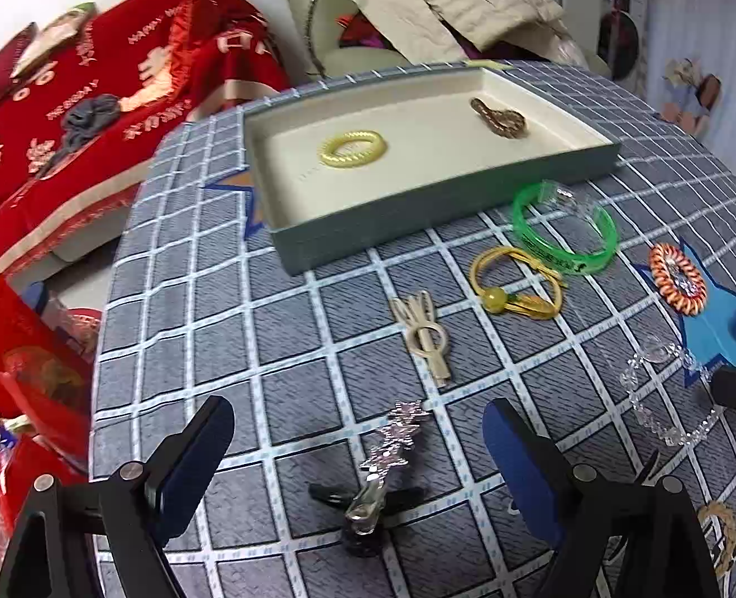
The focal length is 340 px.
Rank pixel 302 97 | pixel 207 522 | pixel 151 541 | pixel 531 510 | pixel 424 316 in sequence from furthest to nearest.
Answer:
1. pixel 302 97
2. pixel 424 316
3. pixel 207 522
4. pixel 531 510
5. pixel 151 541

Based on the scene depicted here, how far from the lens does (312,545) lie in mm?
112

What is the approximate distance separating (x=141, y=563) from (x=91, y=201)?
1.186 m

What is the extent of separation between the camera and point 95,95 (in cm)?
93.4

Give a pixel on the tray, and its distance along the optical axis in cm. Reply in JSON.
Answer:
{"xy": [408, 209], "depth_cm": 19.2}

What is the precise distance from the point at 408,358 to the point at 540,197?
15.3 cm

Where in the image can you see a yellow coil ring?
(353, 149)

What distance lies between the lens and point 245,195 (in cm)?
26.1

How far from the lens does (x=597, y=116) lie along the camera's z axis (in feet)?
1.044

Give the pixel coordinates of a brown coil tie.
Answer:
(501, 118)

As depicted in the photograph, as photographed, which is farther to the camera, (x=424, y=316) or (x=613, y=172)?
(x=613, y=172)

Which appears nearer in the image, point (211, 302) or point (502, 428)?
point (502, 428)

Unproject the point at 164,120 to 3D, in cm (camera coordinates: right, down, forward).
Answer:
(-58.5, -52.4, 77.6)

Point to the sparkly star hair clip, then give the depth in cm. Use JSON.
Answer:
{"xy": [383, 474], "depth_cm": 12.0}

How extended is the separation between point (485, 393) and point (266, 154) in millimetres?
275

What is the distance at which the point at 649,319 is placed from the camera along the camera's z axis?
15.4cm

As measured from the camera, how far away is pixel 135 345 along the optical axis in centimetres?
18.1

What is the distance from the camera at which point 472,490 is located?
12.1 centimetres

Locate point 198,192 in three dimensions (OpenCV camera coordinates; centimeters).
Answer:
(-15.2, -9.7, 27.4)

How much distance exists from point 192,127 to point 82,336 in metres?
0.369

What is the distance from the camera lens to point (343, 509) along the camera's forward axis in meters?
0.119

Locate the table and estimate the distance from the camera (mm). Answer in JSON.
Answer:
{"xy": [241, 326], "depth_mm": 181}
